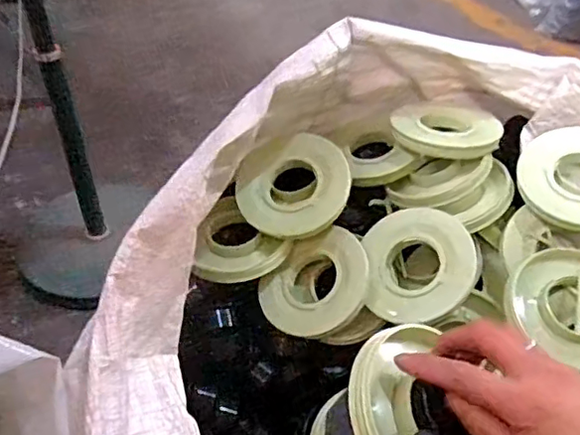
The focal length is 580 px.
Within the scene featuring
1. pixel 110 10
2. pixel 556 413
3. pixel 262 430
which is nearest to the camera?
pixel 556 413

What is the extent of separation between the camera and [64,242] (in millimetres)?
1256

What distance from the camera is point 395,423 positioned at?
38.9 cm

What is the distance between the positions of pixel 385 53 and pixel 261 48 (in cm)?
124.7

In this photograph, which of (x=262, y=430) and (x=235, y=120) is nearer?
(x=235, y=120)

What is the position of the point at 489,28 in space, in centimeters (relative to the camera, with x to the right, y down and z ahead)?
(82.3, -78.2, 238.7)

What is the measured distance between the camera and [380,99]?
767 mm

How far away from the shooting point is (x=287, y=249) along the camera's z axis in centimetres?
66.2

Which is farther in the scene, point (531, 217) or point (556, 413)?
point (531, 217)

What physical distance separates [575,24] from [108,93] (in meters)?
1.674

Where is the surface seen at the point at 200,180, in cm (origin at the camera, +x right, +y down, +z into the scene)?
(-8.1, -3.3, 51.8)

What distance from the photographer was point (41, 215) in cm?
131.1

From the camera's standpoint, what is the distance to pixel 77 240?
1.260 metres

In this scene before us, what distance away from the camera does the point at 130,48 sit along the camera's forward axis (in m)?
2.150

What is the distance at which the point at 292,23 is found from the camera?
1976 mm

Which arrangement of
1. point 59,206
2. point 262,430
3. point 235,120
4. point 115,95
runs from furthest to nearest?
point 115,95, point 59,206, point 262,430, point 235,120

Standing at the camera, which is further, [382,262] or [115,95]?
[115,95]

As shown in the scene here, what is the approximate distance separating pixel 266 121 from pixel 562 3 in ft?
6.214

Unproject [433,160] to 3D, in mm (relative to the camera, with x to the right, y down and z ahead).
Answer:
(175, -70, 704)

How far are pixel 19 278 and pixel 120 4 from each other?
1288 millimetres

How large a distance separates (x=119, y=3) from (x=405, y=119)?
5.512 feet

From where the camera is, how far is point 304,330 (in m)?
0.648

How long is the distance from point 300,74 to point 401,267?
0.828ft
